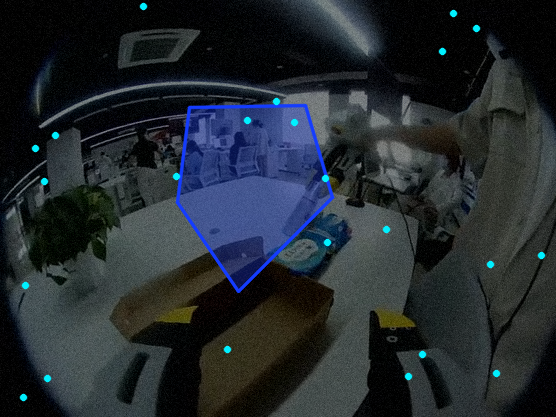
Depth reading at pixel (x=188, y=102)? Looks like 13.8ft.
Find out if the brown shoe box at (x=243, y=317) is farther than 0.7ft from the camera yes
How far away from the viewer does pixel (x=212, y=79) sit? 9.5ft, roughly.
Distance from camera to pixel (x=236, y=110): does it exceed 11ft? yes
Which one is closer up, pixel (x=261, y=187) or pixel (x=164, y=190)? Pixel (x=261, y=187), it seems.
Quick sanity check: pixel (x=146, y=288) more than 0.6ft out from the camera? yes
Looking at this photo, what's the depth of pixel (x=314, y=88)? The camera is 12.5ft from pixel (x=314, y=88).
